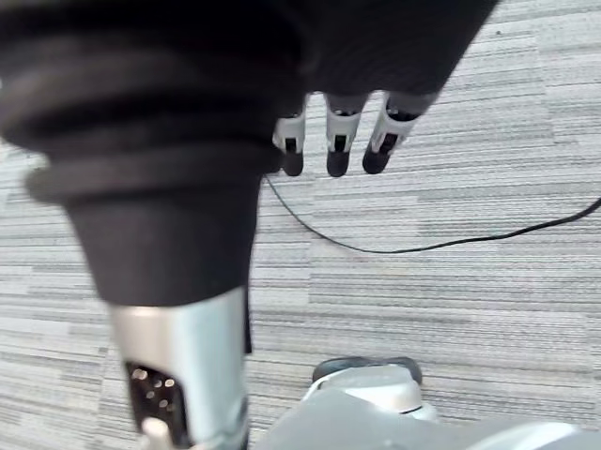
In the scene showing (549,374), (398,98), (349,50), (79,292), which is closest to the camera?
(349,50)

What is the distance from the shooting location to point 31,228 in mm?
856

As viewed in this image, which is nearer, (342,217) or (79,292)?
(342,217)

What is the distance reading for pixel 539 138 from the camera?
0.522 meters

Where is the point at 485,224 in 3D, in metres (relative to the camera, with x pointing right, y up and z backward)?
(0.352, 0.023, -0.514)

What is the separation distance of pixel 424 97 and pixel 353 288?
479 millimetres

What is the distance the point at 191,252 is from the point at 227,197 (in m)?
0.021

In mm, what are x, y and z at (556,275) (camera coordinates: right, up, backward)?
(439, -63, -465)

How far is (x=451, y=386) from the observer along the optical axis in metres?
0.468

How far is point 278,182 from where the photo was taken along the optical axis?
0.658m

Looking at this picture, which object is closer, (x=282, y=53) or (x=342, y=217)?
(x=282, y=53)

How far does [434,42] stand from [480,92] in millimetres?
671

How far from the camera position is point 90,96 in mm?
66

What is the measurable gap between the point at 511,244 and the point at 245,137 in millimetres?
573

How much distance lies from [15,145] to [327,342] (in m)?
0.537

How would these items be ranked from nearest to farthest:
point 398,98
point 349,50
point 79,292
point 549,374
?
point 349,50 → point 398,98 → point 549,374 → point 79,292

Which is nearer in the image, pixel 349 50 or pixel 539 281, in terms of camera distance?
pixel 349 50

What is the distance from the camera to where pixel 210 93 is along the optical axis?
7.3 cm

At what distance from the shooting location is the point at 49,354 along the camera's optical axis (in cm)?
72.2

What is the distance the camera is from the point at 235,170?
3.39 inches

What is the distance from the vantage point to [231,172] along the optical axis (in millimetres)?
86

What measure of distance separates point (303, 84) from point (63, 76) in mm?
60

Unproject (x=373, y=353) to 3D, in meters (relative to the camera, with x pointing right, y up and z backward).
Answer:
(0.145, -0.213, -0.513)
